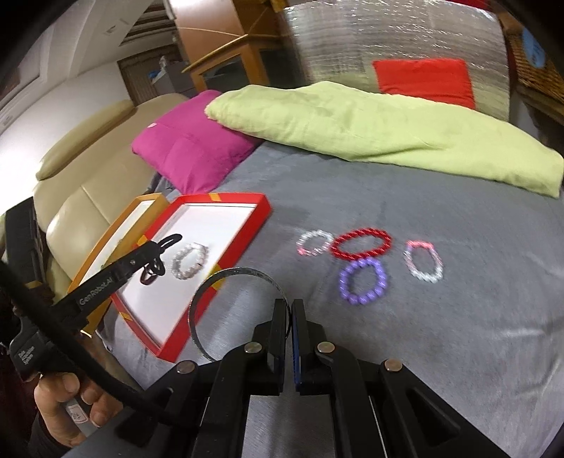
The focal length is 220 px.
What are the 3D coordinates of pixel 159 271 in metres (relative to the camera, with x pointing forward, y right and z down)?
(0.200, -0.133, 0.024)

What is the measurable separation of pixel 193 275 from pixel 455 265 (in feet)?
1.111

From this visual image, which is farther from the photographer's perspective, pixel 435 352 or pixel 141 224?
pixel 141 224

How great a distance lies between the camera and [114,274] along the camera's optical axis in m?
0.119

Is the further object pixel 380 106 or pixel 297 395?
pixel 380 106

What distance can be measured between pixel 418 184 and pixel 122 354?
0.569 metres

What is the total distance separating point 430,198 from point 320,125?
0.255 m

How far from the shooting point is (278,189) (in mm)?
391

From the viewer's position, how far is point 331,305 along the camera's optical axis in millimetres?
211

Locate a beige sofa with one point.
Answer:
[88, 168]

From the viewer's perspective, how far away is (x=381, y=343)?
0.167m

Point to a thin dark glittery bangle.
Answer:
[240,271]

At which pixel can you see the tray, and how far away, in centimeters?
(247, 232), 29.0 centimeters

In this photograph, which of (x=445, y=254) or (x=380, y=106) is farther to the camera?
(x=380, y=106)

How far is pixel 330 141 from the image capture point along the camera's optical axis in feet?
1.275

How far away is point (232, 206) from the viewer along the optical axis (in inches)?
14.74

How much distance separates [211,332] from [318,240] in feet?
0.577

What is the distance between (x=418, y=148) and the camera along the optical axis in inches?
12.86

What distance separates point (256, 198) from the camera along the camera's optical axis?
1.065ft

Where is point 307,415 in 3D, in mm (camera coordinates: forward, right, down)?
(145, 19, 143)
